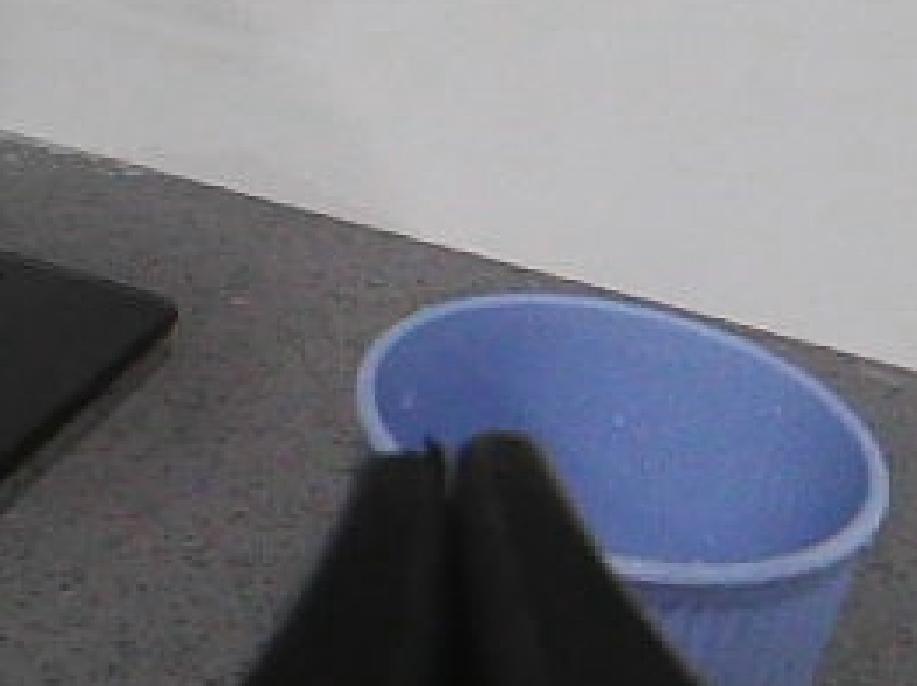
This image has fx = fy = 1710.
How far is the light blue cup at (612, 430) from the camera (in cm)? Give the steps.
Physical size: about 8.1 cm
Opposite edges: (442, 303), (846, 605)
Size in pixels = sqrt((846 - 442)^2 + (605 - 303)^2) = 504 px
Distance from the camera = focal length * physical size / size in pixels = 1710 * 8.1 / 504 = 27.5 cm
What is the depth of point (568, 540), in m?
0.096
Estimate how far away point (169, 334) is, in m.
0.485
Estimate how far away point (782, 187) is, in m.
0.533
